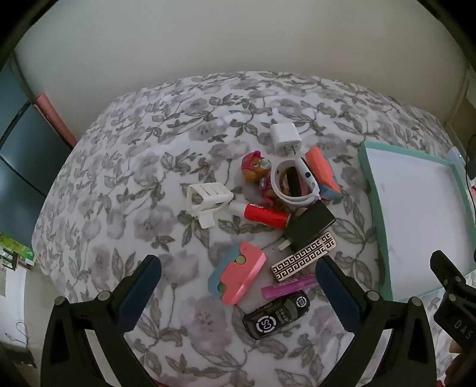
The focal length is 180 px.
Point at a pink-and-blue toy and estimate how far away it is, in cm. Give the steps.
Location: (238, 275)
Edges: (220, 261), (252, 283)
Apparent size = √((252 - 220)² + (283 - 261)²) = 39 px
True size ≈ 4.1 cm
Distance = focal length × true size / apparent size = 180 × 4.1 / 39 = 18.9 cm
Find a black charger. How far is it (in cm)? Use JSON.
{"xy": [309, 227], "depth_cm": 17.3}
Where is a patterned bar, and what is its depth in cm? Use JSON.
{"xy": [303, 259], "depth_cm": 18.0}
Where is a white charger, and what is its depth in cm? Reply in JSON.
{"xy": [283, 137], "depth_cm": 24.9}
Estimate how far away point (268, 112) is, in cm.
31.6
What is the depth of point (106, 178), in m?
0.318
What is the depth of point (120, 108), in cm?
48.9
